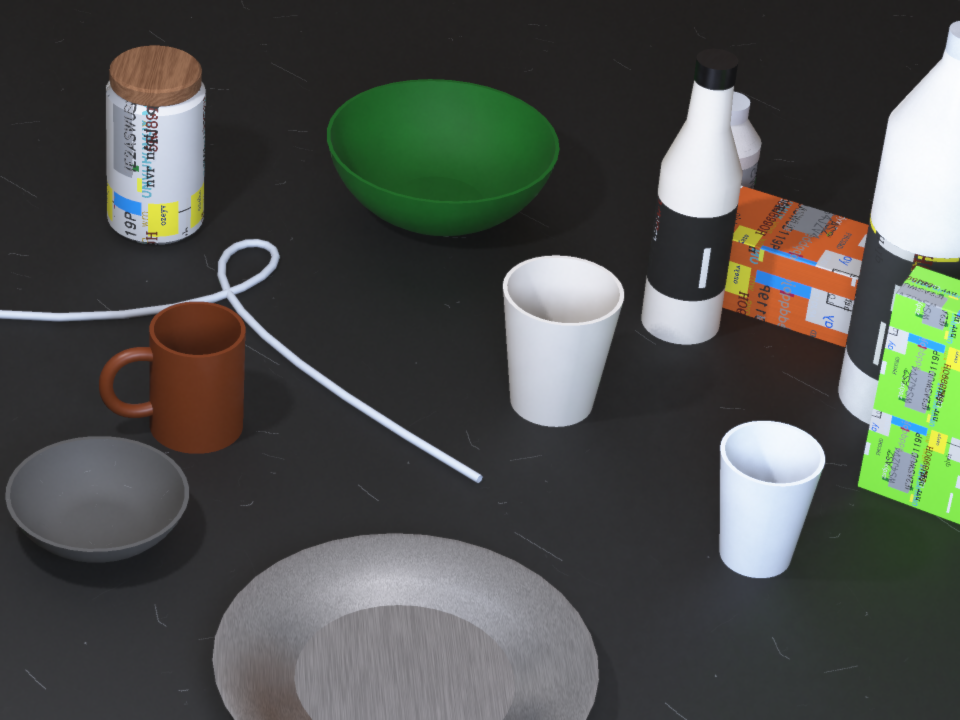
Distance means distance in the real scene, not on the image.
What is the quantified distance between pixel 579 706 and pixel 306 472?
304 millimetres

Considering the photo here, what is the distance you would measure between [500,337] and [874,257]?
0.29 m

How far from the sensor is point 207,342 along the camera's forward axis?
1.94 meters

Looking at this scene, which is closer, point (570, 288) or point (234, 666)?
point (234, 666)

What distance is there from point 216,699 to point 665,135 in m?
0.78

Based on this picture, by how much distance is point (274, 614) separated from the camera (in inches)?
69.76

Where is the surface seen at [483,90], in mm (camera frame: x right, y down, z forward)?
(3, -220, 2229)

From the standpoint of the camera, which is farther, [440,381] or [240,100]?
[240,100]

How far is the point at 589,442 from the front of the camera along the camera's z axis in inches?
77.28

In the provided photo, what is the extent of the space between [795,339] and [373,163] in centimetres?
37.8

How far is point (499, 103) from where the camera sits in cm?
222.6

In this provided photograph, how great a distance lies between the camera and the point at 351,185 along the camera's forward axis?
212.1 centimetres

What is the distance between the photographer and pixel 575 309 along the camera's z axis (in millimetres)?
1990

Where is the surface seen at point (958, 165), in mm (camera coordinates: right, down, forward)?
(326, -132, 1862)

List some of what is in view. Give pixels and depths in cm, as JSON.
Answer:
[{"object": "cup", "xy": [558, 336], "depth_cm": 191.3}]

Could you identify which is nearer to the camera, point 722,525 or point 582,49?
point 722,525

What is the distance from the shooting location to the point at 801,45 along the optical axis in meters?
2.45

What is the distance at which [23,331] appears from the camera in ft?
6.63
